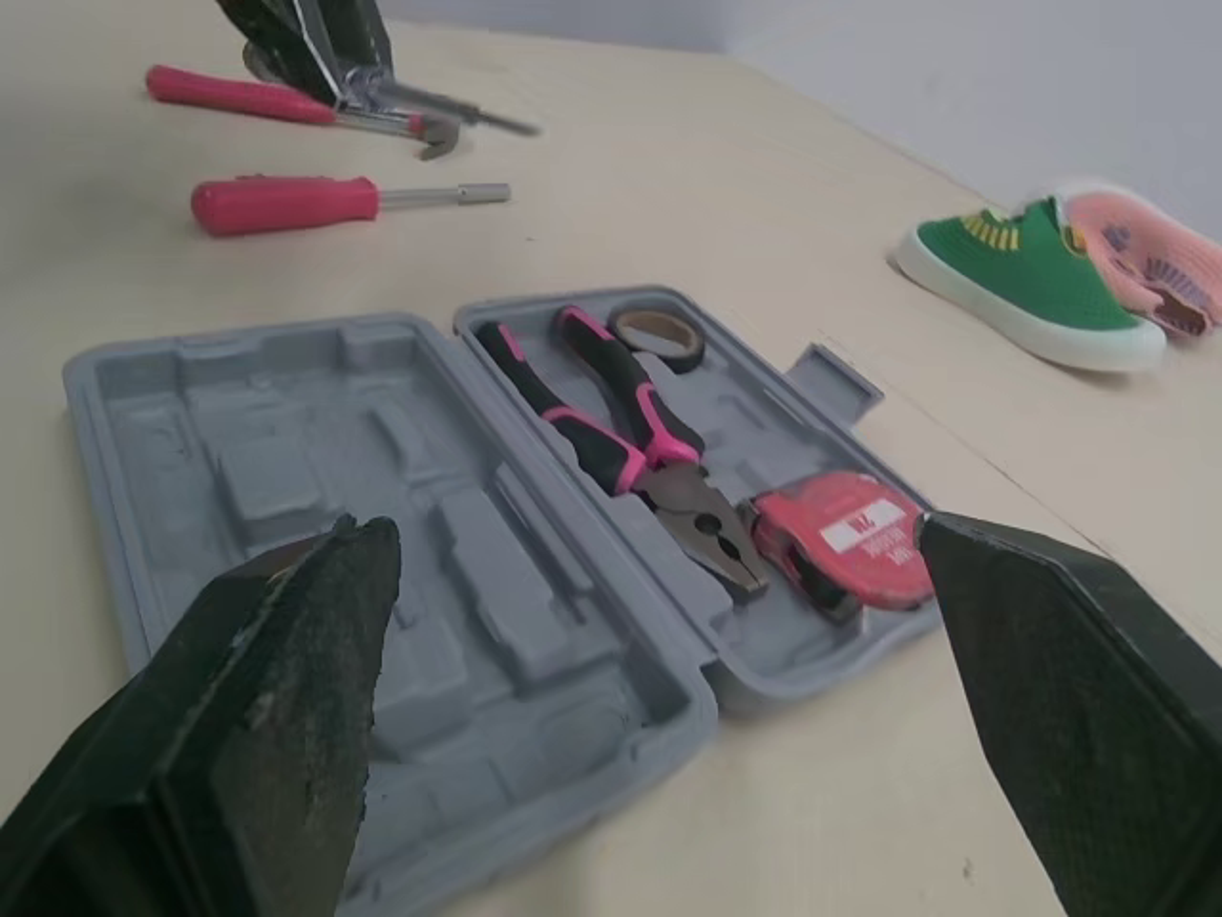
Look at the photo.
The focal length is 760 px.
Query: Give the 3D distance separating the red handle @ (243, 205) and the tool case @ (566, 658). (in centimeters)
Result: around 26.9 cm
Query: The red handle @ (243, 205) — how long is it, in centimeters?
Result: around 8.4 cm
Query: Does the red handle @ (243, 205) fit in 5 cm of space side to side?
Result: yes
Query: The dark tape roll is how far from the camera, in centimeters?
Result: around 33.1 cm
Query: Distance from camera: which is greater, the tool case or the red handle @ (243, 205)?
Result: the red handle
